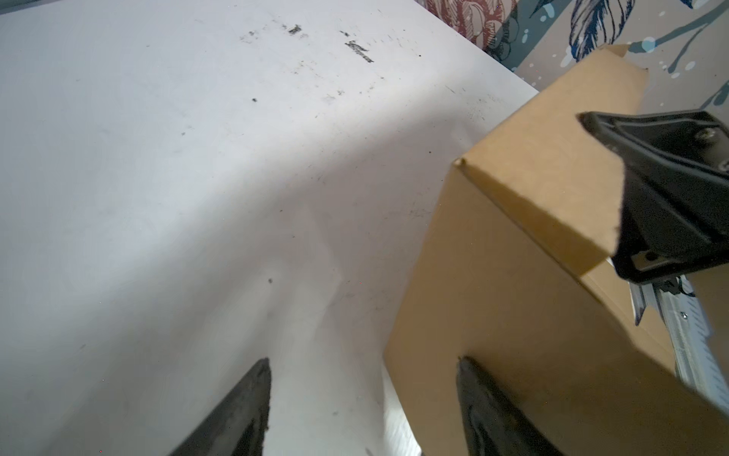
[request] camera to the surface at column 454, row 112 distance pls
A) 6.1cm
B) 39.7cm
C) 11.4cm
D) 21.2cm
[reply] B) 39.7cm
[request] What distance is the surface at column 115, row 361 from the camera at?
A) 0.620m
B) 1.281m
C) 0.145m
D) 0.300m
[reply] C) 0.145m
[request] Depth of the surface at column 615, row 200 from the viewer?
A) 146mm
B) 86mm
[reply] B) 86mm
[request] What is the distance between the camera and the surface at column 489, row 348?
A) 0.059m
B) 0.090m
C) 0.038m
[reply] B) 0.090m
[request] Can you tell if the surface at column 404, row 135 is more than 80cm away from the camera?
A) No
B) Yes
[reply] A) No
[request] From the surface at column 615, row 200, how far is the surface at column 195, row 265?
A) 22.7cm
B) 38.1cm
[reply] A) 22.7cm
